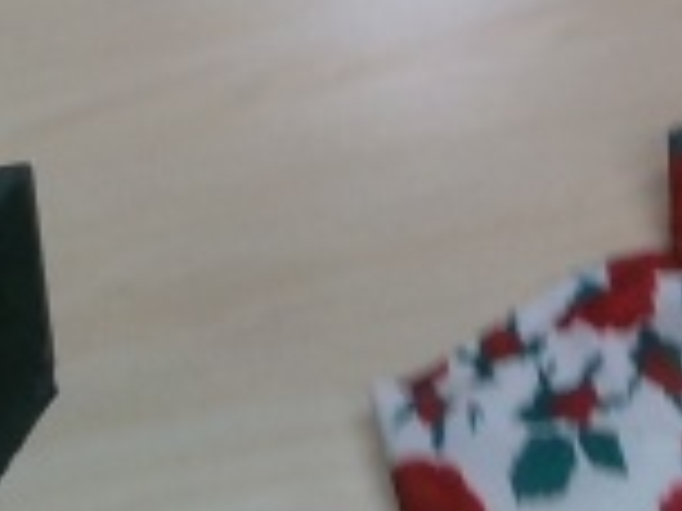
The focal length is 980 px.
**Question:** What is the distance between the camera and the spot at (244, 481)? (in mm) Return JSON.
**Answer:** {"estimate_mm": 251}

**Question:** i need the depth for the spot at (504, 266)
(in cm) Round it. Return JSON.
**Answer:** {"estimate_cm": 29}

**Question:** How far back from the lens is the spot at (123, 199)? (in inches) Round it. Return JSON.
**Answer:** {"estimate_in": 12}

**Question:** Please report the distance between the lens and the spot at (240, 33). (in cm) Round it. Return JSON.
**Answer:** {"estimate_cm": 34}

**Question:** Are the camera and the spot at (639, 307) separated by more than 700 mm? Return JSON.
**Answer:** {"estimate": false}

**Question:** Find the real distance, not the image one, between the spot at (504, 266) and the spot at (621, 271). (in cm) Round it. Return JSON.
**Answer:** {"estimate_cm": 3}

